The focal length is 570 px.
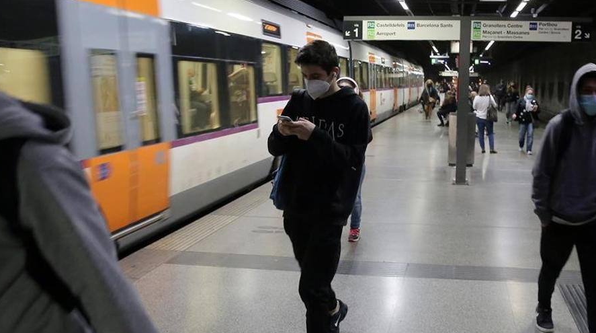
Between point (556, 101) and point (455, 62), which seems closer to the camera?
point (556, 101)

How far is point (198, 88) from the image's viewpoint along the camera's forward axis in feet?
21.9

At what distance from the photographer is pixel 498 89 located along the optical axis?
96.6 ft

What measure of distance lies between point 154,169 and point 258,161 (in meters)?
3.19

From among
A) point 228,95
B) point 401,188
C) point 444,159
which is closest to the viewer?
point 228,95

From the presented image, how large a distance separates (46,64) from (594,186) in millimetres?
3778

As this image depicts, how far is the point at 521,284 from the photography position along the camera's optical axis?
15.4ft

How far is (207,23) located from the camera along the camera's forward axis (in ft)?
22.5

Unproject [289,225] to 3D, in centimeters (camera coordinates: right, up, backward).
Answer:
(-5, -33, -317)

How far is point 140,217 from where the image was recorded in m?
5.39

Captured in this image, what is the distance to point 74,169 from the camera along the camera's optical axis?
1.18 meters

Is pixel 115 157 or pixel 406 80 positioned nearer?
pixel 115 157

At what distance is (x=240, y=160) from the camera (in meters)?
7.96

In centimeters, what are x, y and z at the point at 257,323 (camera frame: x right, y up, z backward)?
(-29, -111, -403)

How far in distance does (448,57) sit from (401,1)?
22702mm

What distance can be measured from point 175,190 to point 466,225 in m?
3.36

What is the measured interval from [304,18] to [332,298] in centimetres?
847

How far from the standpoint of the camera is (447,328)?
152 inches

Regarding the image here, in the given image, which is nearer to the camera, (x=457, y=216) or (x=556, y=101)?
(x=457, y=216)

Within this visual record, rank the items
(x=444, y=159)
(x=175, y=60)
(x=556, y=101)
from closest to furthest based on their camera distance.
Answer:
(x=175, y=60), (x=444, y=159), (x=556, y=101)

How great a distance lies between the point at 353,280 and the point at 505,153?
374 inches

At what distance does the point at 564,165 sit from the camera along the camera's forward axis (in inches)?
130

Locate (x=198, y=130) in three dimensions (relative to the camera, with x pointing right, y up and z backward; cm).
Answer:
(-115, 41, -666)
